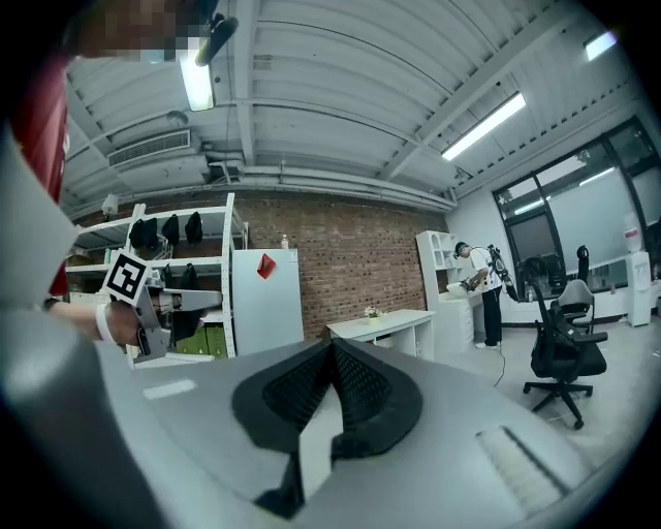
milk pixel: not in view
shallower of the surface at x=428, y=196 and the desk at pixel x=387, y=324: the desk at pixel x=387, y=324
